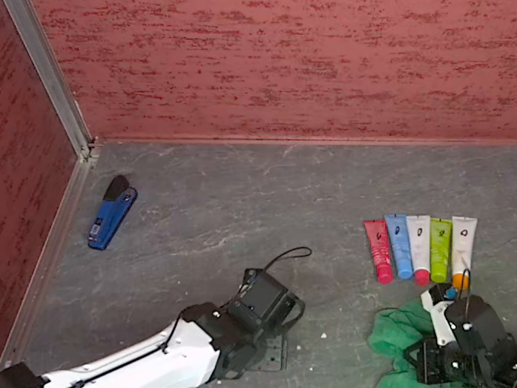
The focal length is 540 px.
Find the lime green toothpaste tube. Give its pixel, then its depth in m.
(440, 229), 1.071 m
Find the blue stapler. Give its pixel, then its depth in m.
(120, 197), 1.132 m
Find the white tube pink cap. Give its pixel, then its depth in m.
(419, 225), 1.076 m
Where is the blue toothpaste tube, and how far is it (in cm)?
(397, 222), 108.5 cm
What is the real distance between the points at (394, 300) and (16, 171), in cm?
74.4
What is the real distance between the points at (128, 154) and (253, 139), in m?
0.283
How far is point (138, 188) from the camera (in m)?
1.150
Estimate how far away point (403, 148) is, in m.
1.234
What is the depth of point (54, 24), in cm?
103.4
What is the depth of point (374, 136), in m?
1.264
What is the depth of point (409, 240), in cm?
105.3
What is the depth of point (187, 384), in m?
0.577
